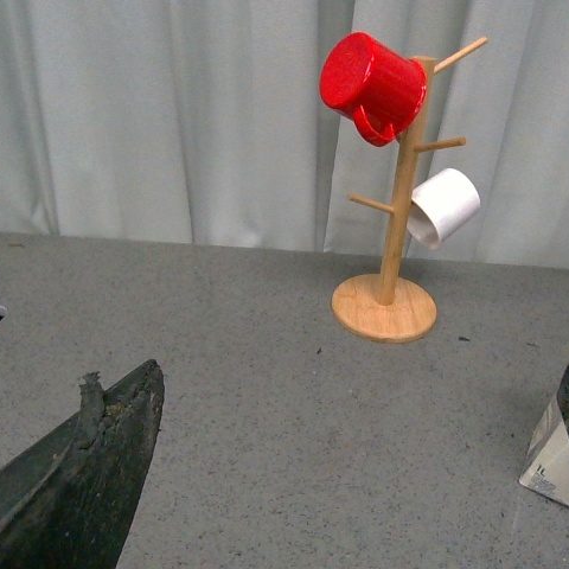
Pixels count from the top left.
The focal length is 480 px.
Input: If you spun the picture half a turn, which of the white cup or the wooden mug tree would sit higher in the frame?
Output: the wooden mug tree
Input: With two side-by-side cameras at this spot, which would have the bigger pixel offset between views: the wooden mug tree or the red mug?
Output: the red mug
